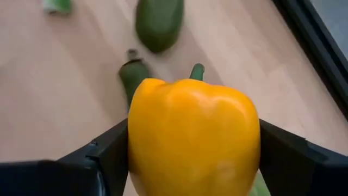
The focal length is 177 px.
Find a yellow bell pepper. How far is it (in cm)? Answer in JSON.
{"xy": [193, 135], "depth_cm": 7.3}
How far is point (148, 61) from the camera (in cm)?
22.1
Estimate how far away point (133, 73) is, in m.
0.198
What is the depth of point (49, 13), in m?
0.223
